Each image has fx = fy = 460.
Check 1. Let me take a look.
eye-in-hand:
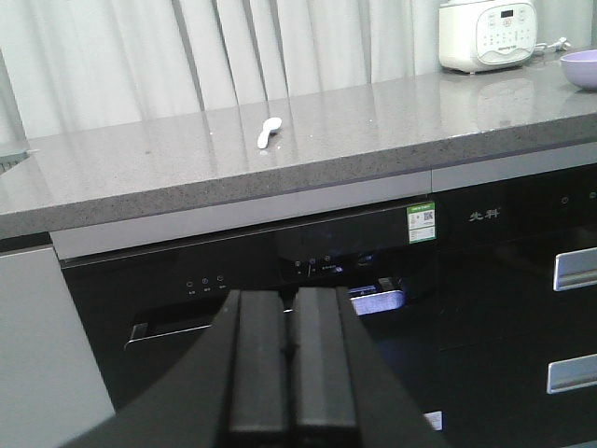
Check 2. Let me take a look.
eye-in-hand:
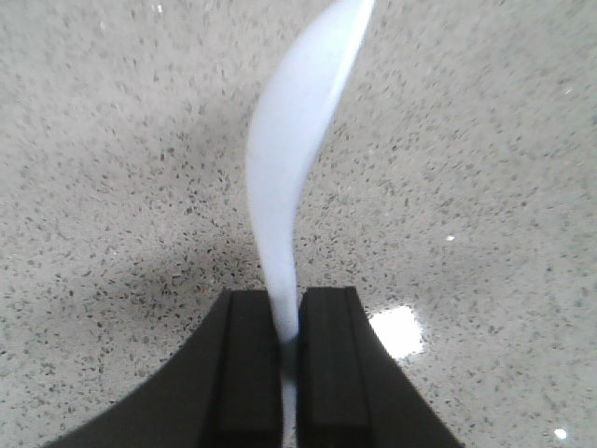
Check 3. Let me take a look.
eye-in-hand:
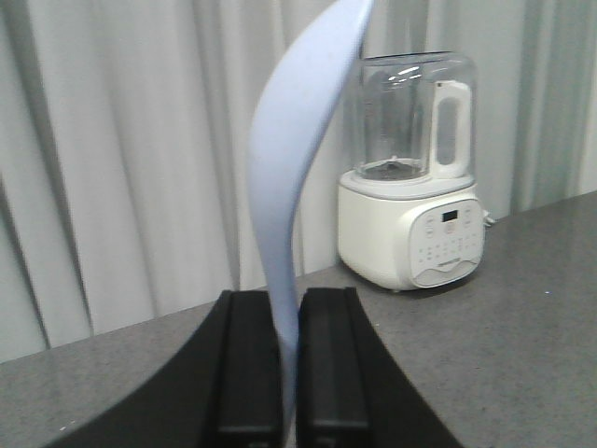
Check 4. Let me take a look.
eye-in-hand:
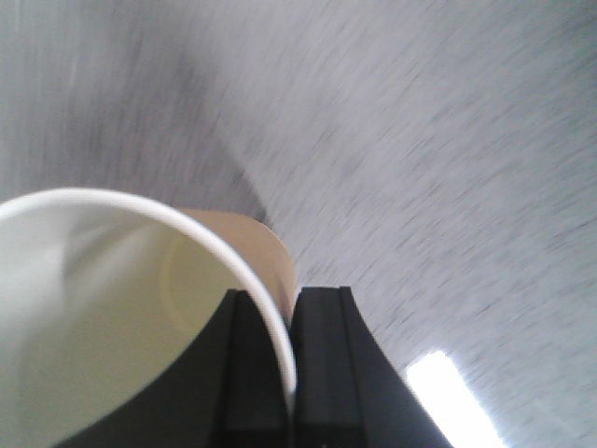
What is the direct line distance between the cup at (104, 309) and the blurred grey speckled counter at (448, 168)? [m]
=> about 0.184 m
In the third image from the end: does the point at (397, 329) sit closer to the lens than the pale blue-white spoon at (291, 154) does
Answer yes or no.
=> no
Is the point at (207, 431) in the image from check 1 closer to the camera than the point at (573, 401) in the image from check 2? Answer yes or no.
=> yes
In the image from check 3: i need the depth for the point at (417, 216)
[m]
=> about 0.679 m
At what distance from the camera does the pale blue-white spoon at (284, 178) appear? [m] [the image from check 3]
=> about 0.091 m
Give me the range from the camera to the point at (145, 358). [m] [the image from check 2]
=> about 0.220 m
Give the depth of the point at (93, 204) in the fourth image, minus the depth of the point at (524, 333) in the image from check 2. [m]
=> -0.134 m
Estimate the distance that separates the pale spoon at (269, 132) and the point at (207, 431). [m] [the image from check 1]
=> about 0.809 m
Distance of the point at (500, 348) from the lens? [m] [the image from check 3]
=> about 0.607 m
